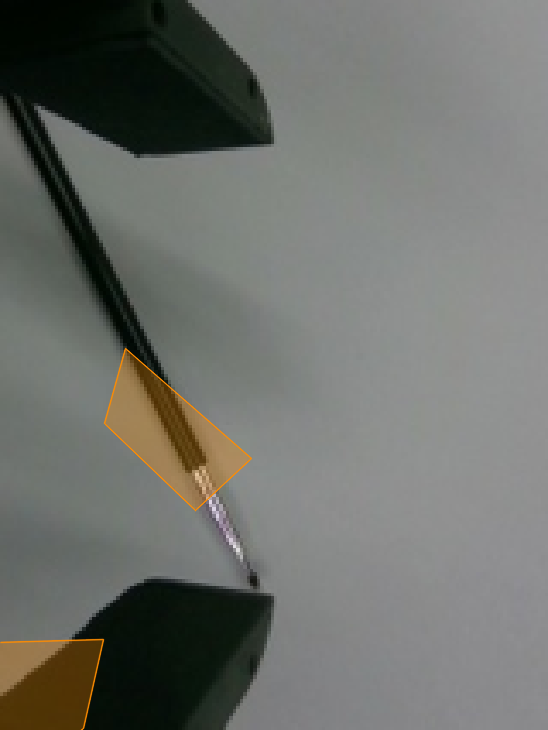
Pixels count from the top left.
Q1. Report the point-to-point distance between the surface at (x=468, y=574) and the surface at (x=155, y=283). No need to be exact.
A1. 120 mm

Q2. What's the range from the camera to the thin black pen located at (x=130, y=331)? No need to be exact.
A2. 152 mm

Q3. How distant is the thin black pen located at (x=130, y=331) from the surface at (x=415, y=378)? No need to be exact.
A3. 79 mm

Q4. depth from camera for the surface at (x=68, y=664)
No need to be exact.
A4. 76 mm

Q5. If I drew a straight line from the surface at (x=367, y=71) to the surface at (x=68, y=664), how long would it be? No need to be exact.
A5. 155 mm

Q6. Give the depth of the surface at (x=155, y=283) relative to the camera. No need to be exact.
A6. 153 mm

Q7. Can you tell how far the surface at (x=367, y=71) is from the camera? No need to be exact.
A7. 163 mm

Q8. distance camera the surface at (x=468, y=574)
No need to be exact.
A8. 177 mm

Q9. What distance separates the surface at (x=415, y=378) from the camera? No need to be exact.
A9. 171 mm

